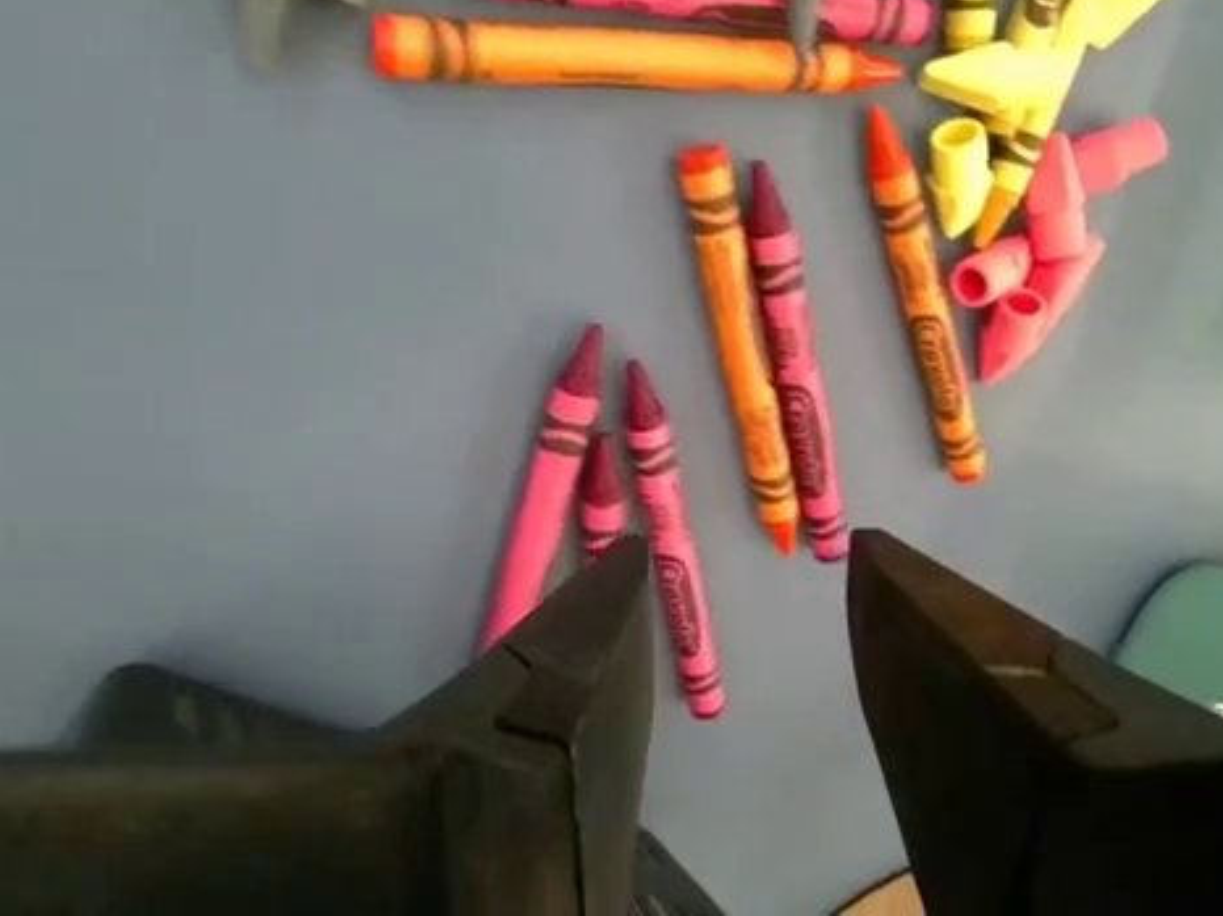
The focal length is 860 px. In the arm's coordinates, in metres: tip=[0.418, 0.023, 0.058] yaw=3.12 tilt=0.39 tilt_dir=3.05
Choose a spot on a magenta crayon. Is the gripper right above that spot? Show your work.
Magenta crayon: pixel (649, 434)
Where the gripper would land: (598, 427)
Gap right in the picture ~ 0.009 m
Gap up in the picture ~ -0.002 m
Picture right, in the arm's axes = (cos(yaw), sin(yaw)) = (cos(3.12), sin(3.12)) = (-1.000, 0.022)
Picture up, in the arm's axes = (-sin(yaw), cos(yaw)) = (-0.022, -1.000)
Move = gap right * picture right + gap up * picture up = 0.009 * (-1.000, 0.022) + (-0.002) * (-0.022, -1.000) = (-0.009, 0.002) m
New position = tip + move = (0.418, 0.023) + (-0.009, 0.002) = (0.409, 0.025) m
Length of the move = sqrt((-0.009)**2 + 0.002**2) = 0.009 m
Lined up (within 0.02 m)? 0.009 < 0.02, so yes
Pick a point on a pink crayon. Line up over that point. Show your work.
Pink crayon: pixel (778, 250)
Where the gripper would land: (598, 427)
Gap right in the picture ~ 0.034 m
Gap up in the picture ~ 0.031 m
Picture right, in the arm's axes = (cos(yaw), sin(yaw)) = (cos(3.12), sin(3.12)) = (-1.000, 0.022)
Picture up, in the arm's axes = (-sin(yaw), cos(yaw)) = (-0.022, -1.000)
Move = gap right * picture right + gap up * picture up = 0.034 * (-1.000, 0.022) + 0.031 * (-0.022, -1.000) = (-0.035, -0.030) m
New position = tip + move = (0.418, 0.023) + (-0.035, -0.030) = (0.383, -0.007) m
Length of the move = sqrt((-0.035)**2 + (-0.030)**2) = 0.046 m
Lined up to begin with (within 0.02 m)? 0.046 >= 0.02, so no
